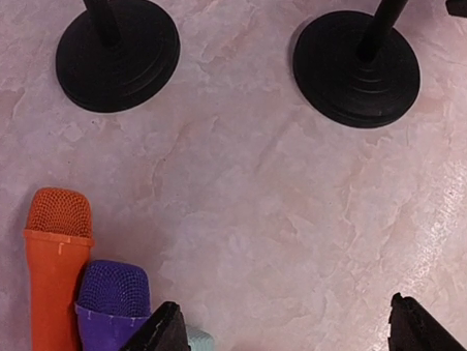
[request] Give me the depth of the black round-foot stand near 114,79.
[reply] 10.2 inches.
[request] Relative to the hand, does the black round-foot stand near 114,79 fall on the left or right?
[reply] Left.
